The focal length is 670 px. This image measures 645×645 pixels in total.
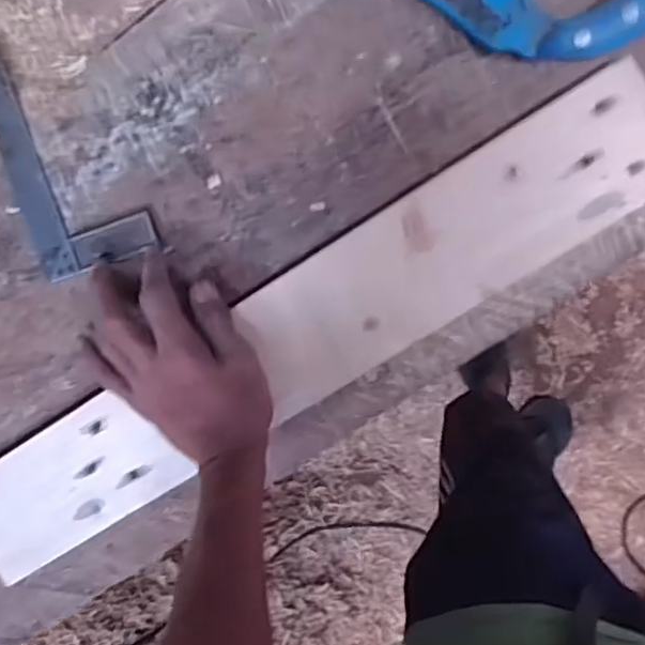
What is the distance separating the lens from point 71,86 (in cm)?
51.1

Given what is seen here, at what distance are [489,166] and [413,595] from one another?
1.284 ft

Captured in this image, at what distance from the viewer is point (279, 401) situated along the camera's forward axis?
0.502 m

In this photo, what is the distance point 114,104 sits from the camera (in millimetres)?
508

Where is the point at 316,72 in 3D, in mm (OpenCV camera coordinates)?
(-5, -183, 491)

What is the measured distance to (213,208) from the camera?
0.518m

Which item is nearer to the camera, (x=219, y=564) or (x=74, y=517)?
(x=219, y=564)

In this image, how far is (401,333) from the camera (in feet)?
1.660

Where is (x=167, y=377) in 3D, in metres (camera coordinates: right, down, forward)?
(-0.111, 0.039, 0.474)

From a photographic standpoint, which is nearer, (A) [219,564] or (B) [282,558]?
(A) [219,564]

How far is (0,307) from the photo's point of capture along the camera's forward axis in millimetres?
544

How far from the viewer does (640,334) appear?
1.202 m

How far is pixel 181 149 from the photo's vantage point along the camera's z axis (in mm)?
512

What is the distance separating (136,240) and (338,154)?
0.170 m

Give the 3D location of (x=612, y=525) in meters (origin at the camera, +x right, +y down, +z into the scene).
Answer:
(0.547, 0.385, 1.265)

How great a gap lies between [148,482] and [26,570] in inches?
5.44

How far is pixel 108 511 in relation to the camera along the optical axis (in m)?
0.551

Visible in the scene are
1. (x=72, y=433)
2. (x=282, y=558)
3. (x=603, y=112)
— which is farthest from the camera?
(x=282, y=558)

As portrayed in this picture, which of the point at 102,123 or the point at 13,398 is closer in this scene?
the point at 102,123

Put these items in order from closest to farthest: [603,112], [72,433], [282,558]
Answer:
[603,112] < [72,433] < [282,558]

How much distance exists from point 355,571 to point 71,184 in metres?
0.972

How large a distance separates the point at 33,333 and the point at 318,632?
876 millimetres

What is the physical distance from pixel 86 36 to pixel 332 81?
19.6 cm
